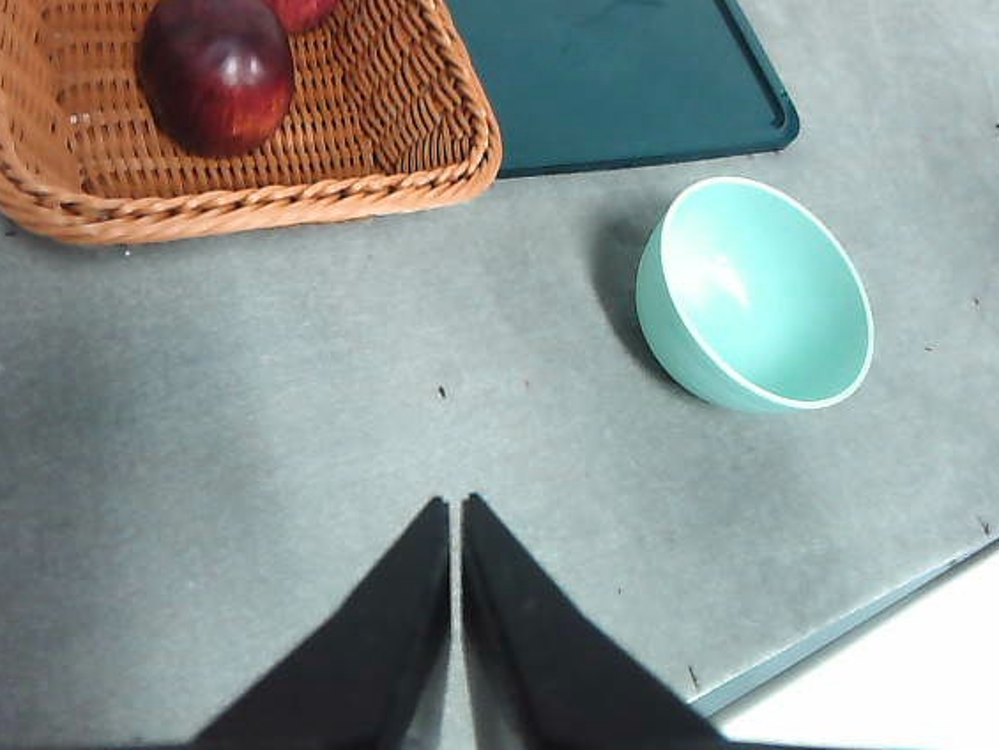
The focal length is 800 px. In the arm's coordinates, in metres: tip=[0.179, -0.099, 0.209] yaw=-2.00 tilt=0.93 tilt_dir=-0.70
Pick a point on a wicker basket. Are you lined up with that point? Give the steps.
Wicker basket: pixel (391, 130)
Spot straight below the gripper: (274, 678)
Offset right in the image ≈ 0.023 m
Offset up in the image ≈ 0.231 m
Image right, in the arm's axes = (cos(yaw), sin(yaw)) = (cos(-2.00), sin(-2.00)) = (-0.416, -0.909)
Image up, in the arm's axes = (-sin(yaw), cos(yaw)) = (0.909, -0.416)
Move = offset right × image right + offset up × image up = 0.023 × (-0.416, -0.909) + 0.231 × (0.909, -0.416) = (0.200, -0.117) m
New position = tip + move = (0.179, -0.099) + (0.200, -0.117) = (0.379, -0.216) m
Distance to move = √(0.200² + (-0.117)²) = 0.232 m
Lined up (within 0.02 m)? 0.232 ≥ 0.02, so no
